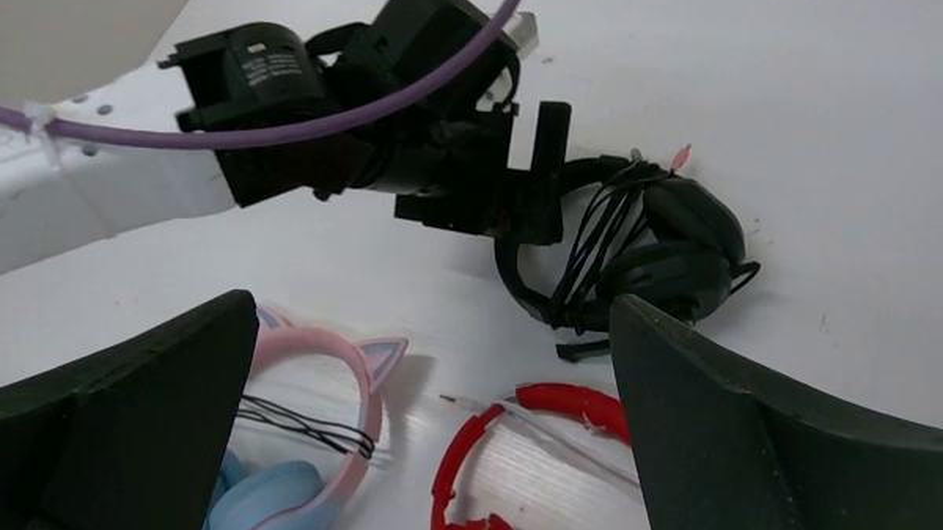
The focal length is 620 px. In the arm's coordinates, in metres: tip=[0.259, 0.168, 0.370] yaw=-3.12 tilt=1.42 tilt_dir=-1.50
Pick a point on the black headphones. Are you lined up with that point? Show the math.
Black headphones: pixel (668, 247)
Where the gripper would land if lowered vertically: (602, 496)
Error right in the image: about 0.071 m
Error up in the image: about 0.147 m
Image right, in the arm's axes = (cos(yaw), sin(yaw)) = (cos(-3.12), sin(-3.12)) = (-1.000, -0.022)
Image up, in the arm's axes = (-sin(yaw), cos(yaw)) = (0.022, -1.000)
Move = error right * image right + error up * image up = 0.071 * (-1.000, -0.022) + 0.147 * (0.022, -1.000) = (-0.068, -0.149) m
New position = tip + move = (0.259, 0.168) + (-0.068, -0.149) = (0.191, 0.019) m
Distance to move = sqrt((-0.068)^2 + (-0.149)^2) = 0.164 m
Lined up (within 0.02 m)? 0.164 >= 0.02, so no
